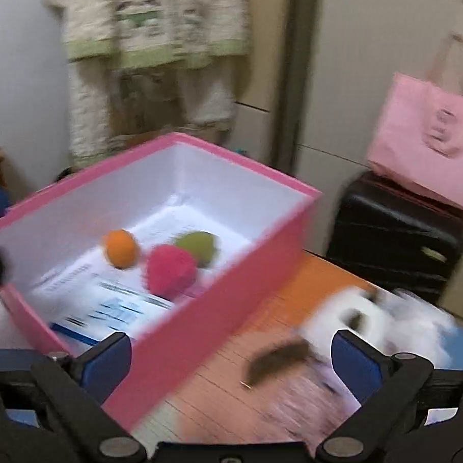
1. Roughly where is the blurred white plush relative to the camera, in mm? Use x right, y down, z forward for the axes and give x, y, z.
(112, 51, 317)
2. so where's the ball relative to the camera? x, y, z please, in mm, axes x right, y down, z forward.
(-124, -6, 418)
